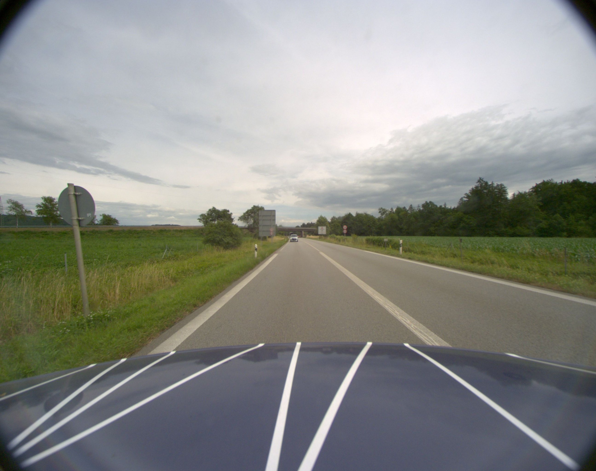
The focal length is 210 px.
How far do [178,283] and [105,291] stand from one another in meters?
2.58

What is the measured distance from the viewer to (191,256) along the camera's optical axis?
18544 mm

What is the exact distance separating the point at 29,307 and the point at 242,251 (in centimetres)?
1949

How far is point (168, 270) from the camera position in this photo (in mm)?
11093

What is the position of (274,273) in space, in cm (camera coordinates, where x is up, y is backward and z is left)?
(-160, -931, 109)

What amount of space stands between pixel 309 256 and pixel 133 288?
36.5ft

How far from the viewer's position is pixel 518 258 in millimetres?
13767

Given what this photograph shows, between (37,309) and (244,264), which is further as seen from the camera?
(244,264)

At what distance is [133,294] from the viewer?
7374mm

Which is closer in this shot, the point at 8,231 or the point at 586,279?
the point at 586,279

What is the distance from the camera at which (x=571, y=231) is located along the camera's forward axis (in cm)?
7969

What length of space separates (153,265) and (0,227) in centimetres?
10565

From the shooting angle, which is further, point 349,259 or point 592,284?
point 349,259

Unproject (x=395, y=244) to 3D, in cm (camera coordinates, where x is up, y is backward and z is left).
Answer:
(-72, -2449, -1129)

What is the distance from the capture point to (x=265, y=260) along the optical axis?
13804mm

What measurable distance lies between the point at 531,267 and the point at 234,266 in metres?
15.8

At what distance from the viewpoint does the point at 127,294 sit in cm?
695

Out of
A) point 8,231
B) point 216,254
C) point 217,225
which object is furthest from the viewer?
point 8,231

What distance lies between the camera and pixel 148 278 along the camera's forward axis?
7696 millimetres

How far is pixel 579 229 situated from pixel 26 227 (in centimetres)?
19744

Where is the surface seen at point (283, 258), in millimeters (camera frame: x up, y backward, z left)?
(-1487, -14912, 1141)

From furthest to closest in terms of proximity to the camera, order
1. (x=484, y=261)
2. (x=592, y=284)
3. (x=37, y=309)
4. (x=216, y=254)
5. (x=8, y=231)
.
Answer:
1. (x=8, y=231)
2. (x=216, y=254)
3. (x=484, y=261)
4. (x=592, y=284)
5. (x=37, y=309)

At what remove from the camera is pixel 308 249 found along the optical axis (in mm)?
22405
